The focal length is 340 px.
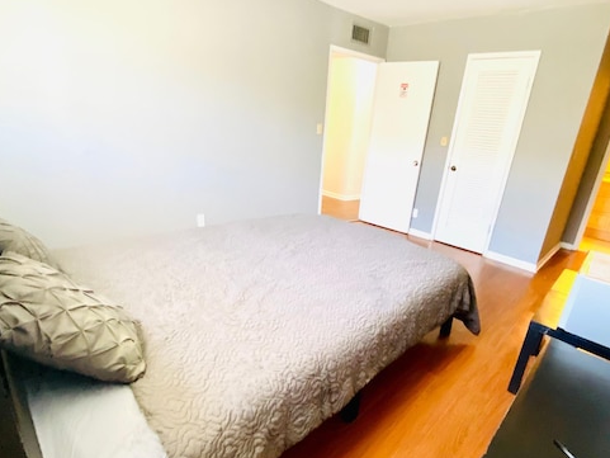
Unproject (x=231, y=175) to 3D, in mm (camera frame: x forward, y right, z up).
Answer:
(3235, -657, 480)

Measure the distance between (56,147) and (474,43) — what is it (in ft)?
12.2

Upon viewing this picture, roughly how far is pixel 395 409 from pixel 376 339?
55cm

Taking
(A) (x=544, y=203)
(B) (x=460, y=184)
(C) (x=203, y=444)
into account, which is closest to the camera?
(C) (x=203, y=444)

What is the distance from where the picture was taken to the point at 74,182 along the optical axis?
8.23 feet

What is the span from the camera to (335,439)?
140 centimetres

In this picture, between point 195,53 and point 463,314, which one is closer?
point 463,314

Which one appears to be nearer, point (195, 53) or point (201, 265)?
point (201, 265)

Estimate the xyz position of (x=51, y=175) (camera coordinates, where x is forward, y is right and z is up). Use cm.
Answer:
(242, -165, 34)

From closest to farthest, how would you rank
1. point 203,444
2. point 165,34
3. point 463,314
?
point 203,444 < point 463,314 < point 165,34

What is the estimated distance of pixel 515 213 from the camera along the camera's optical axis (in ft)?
10.9

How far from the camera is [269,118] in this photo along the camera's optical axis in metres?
3.34

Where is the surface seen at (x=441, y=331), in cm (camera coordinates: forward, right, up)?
(210, 90, -68)

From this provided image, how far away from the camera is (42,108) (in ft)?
7.59

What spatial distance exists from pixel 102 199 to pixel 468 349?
109 inches

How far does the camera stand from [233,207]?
3346mm

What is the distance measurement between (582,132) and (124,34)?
12.8ft

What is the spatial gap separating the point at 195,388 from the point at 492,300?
2.55 metres

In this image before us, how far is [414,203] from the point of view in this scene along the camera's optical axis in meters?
4.16

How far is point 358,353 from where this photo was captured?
1206mm

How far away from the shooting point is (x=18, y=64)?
2196 millimetres

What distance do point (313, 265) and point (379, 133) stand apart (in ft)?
10.1
